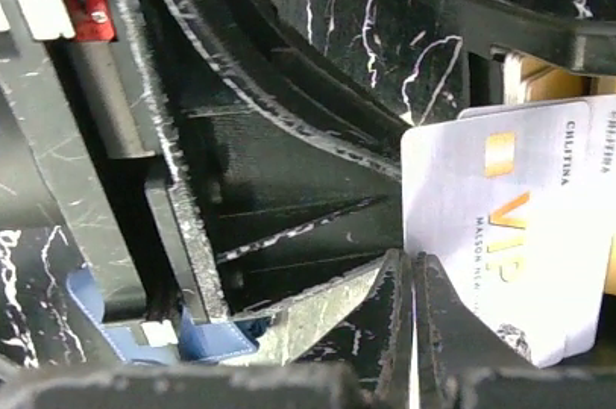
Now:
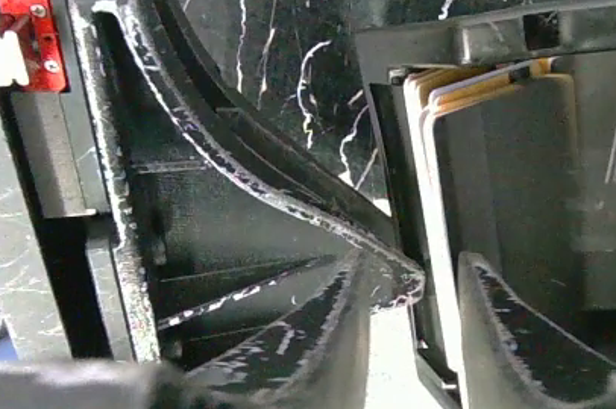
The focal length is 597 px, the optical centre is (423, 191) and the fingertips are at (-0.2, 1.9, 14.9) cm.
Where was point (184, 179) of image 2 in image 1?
[236, 121]
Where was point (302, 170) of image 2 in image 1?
[358, 110]
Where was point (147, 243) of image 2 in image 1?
[203, 182]
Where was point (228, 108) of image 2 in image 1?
[282, 48]
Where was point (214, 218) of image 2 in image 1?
[268, 159]
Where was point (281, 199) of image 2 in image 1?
[328, 141]
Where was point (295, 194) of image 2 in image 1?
[343, 136]
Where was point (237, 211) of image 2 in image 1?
[289, 151]
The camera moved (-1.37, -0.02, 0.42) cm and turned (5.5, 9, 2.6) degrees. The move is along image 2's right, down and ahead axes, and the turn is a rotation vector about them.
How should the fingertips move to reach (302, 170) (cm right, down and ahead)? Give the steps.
In image 1: (358, 110)
Lens distortion: small
With the camera's turn undone = (358, 110) rotated by (-5.5, -9, -2.6) degrees = (259, 172)
Shift in x = 259 − 302 = -43 px
Pixels from centre = 259 − 423 = -164 px
Depth = (focal length × move right − pixels from centre × move ahead) / shift = (597 × (-1.37) − (-164) × 0.42) / (-43) = (-817.89 − (-68.88)) / (-43) = -749.01 / (-43) = 17.4 cm
Right of the camera = (x − centre x) × depth / focal length = (302 − 423) × 17.4 / 597 = -3.5 cm
Down from the camera = (y − centre y) × depth / focal length = (170 − 191) × 17.4 / 597 = -0.6 cm
Offset = (right, down, depth) − fingertips = (-3.5, -0.6, 17.4) − (-0.2, 1.9, 14.9) = (-3.3, -2.5, 2.5) cm
Is that point where the fingertips would close? no
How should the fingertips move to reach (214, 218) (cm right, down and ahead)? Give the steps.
In image 1: (268, 159)
Lens distortion: small
With the camera's turn undone = (268, 159) rotated by (-5.5, -9, -2.6) degrees = (163, 226)
Shift in x = 163 − 214 = -51 px
Pixels from centre = 163 − 423 = -260 px
Depth = (focal length × move right − pixels from centre × move ahead) / shift = (597 × (-1.37) − (-260) × 0.42) / (-51) = (-817.89 − (-109.2)) / (-51) = -708.69 / (-51) = 13.9 cm
Right of the camera = (x − centre x) × depth / focal length = (214 − 423) × 13.9 / 597 = -4.9 cm
Down from the camera = (y − centre y) × depth / focal length = (218 − 191) × 13.9 / 597 = 0.6 cm
Offset = (right, down, depth) − fingertips = (-4.9, 0.6, 13.9) − (-0.2, 1.9, 14.9) = (-4.7, -1.3, -1.0) cm
Is that point where the fingertips would close? maybe
